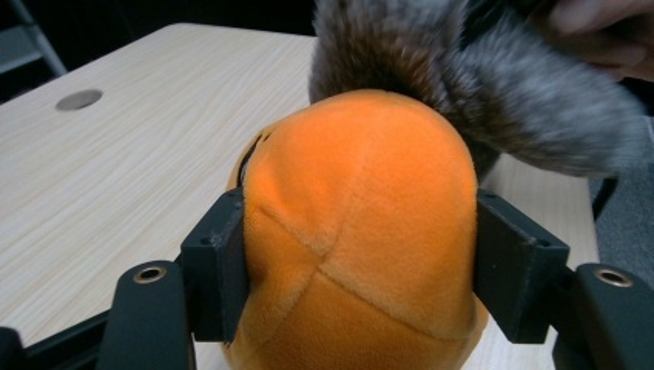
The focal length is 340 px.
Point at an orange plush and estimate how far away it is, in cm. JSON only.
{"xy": [357, 173], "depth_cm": 8.4}
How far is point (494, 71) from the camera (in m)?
0.123
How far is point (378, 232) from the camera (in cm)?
8.2
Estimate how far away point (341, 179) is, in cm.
8.4
